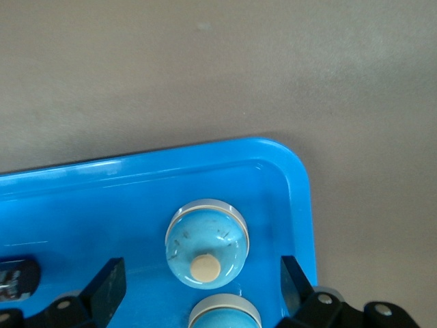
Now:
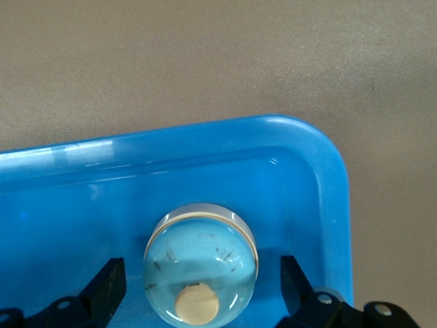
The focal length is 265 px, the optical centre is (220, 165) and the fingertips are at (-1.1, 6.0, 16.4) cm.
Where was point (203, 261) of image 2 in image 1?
[209, 238]
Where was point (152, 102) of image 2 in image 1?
[169, 125]
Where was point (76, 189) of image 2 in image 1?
[105, 191]
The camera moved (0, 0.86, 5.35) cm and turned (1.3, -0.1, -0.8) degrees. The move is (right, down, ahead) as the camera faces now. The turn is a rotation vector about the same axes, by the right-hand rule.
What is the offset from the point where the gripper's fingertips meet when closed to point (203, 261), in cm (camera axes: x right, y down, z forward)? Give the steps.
Match in image 1: (209, 238)
Lens distortion: small
Without the rotation = (209, 238) rotated by (-1.3, 0.1, 0.8) degrees = (208, 244)
Shift in y = 244 − 261 = -17 px
Pixels from centre = 244 − 165 = 79 px
Depth = (focal length × move down − pixels from centre × move ahead) ÷ shift = (265 × 0.86 − 79 × 5.35) ÷ (-17) = (227.9 − 422.65) ÷ (-17) = -194.75 ÷ (-17) = 11.5 cm
Right of the camera = (x − centre x) × depth ÷ focal length = (203 − 220) × 11.5 ÷ 265 = -0.7 cm
Down from the camera = (y − centre y) × depth ÷ focal length = (261 − 165) × 11.5 ÷ 265 = 4.2 cm
From the fingertips = (right, down, depth) − fingertips = (-0.7, 4.2, 11.5) − (-1.1, 6.0, 16.4) = (0.4, -1.8, -4.9) cm
Is that point where the fingertips would close? no
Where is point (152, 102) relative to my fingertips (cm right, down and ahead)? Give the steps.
Match in image 1: (169, 125)
Lens distortion: small
Without the rotation = (169, 125) rotated by (-1.3, 0.1, 0.8) degrees = (170, 130)
Shift in y = 130 − 102 = 28 px
Pixels from centre = 130 − 165 = -35 px
Depth = (focal length × move down − pixels from centre × move ahead) ÷ shift = (265 × 0.86 − (-35) × 5.35) ÷ 28 = (227.9 − (-187.25)) ÷ 28 = 415.15 ÷ 28 = 14.8 cm
Right of the camera = (x − centre x) × depth ÷ focal length = (152 − 220) × 14.8 ÷ 265 = -3.8 cm
Down from the camera = (y − centre y) × depth ÷ focal length = (102 − 165) × 14.8 ÷ 265 = -3.5 cm
From the fingertips = (right, down, depth) − fingertips = (-3.8, -3.5, 14.8) − (-1.1, 6.0, 16.4) = (-2.7, -9.5, -1.6) cm
Is that point where the fingertips would close? no
